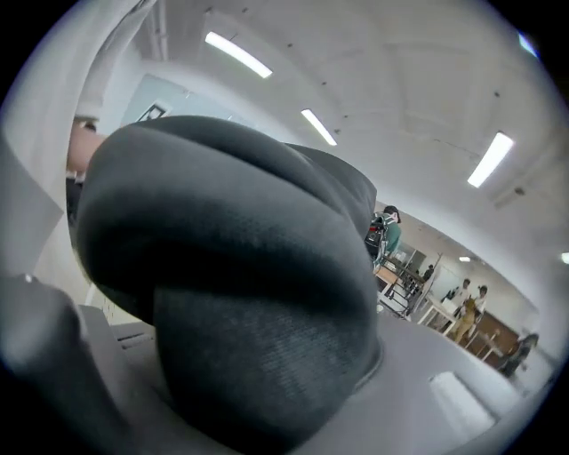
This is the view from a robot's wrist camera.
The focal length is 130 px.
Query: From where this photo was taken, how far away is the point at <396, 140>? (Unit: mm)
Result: About 2284 millimeters from the camera.
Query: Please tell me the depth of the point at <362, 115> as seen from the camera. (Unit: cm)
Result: The depth is 220.7 centimeters.
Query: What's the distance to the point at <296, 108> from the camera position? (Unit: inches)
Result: Depth: 115.3 inches.
